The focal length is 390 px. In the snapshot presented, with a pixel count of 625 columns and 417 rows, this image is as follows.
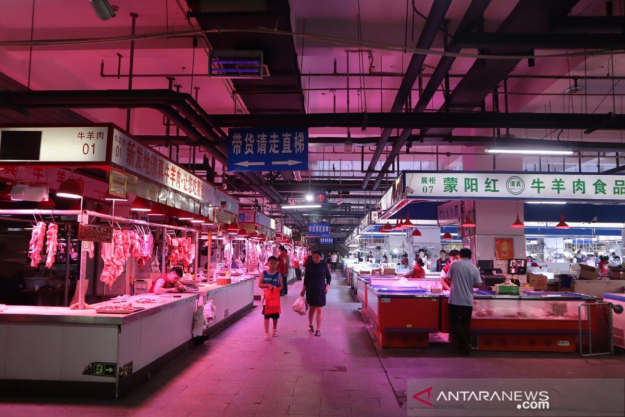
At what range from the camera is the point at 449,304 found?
24.5 ft

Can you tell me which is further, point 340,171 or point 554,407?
point 340,171

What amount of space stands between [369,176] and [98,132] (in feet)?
27.6

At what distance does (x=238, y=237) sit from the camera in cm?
1375

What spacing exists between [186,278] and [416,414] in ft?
22.5

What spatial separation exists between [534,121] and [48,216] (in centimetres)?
1106

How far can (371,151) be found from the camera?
12.4 metres

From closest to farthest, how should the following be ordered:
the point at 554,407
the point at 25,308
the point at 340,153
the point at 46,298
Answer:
the point at 554,407, the point at 25,308, the point at 46,298, the point at 340,153

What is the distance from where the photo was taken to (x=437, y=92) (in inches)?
379

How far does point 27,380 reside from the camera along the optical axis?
4.93m

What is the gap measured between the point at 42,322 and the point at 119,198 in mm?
1820

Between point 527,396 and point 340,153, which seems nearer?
point 527,396

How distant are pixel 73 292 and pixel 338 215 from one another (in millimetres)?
18301

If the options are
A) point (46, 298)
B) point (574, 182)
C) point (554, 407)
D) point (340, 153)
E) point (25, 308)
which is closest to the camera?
point (554, 407)

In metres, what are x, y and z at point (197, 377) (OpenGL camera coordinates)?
(-1.68, -2.45, -5.75)

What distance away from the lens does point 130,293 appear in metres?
10.2

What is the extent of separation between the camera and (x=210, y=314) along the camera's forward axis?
7.87 metres

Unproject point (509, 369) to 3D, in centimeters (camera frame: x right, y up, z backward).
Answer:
(311, -254, -625)

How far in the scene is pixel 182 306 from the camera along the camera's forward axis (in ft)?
22.6

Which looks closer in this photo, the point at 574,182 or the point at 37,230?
the point at 37,230

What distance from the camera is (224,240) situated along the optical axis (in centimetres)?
1322

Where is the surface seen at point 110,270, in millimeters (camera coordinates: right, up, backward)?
(-3274, -1001, -6402)

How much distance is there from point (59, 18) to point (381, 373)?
792 cm
